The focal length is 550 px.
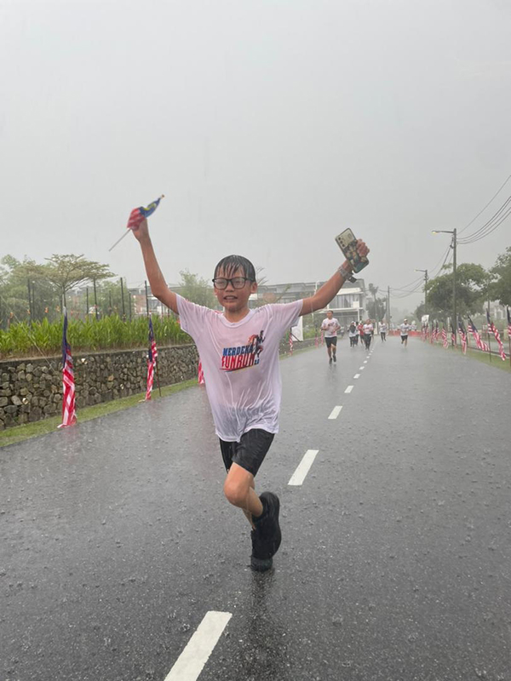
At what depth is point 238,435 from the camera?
130 inches

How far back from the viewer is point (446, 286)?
63.5 m

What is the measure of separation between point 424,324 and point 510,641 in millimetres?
70142

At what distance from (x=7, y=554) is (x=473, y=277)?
62.1m

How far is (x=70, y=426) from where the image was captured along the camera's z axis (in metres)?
9.08

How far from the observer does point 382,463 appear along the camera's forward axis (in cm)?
607

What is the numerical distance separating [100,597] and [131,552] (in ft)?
2.02

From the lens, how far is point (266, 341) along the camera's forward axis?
129 inches

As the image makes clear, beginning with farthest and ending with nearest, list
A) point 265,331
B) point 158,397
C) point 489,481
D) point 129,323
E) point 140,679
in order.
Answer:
point 129,323 → point 158,397 → point 489,481 → point 265,331 → point 140,679

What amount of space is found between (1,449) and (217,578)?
17.1 ft

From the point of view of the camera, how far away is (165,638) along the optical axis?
8.48ft

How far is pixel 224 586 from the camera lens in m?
3.13

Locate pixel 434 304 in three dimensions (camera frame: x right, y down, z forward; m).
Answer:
(22.09, -4.46, 67.56)

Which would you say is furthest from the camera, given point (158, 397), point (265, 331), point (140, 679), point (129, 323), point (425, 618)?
point (129, 323)

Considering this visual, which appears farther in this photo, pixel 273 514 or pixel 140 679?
pixel 273 514

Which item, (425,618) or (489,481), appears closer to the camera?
(425,618)

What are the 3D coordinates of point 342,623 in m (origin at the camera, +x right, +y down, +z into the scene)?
(0.43, 1.40, 2.71)

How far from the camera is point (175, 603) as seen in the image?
2.94 meters

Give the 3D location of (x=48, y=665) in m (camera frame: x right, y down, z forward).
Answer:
(-0.92, 1.44, 2.42)

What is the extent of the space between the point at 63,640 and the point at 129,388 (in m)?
12.0

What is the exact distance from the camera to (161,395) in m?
13.7

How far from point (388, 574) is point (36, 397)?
8560mm

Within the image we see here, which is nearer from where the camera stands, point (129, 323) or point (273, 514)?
point (273, 514)
